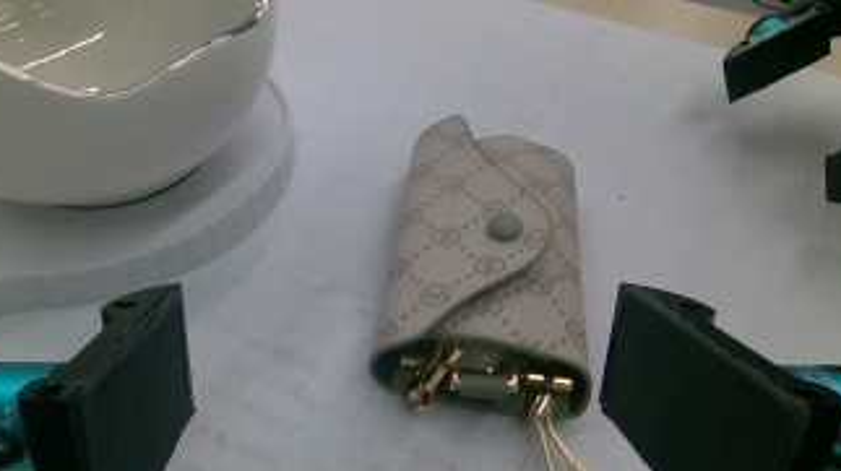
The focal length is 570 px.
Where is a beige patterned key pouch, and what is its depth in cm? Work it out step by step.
Position in the image: (482, 347)
Endpoints: (385, 303), (580, 309)
Span in pixels = √((580 − 385)² + (309 − 303)²) = 195 px
True span ≈ 5.7 cm
Distance = focal length × true span / span in pixels = 570 × 5.7 / 195 = 16.7 cm
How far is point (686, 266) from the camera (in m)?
0.208
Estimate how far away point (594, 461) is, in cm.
15.7
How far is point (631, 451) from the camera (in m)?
0.159
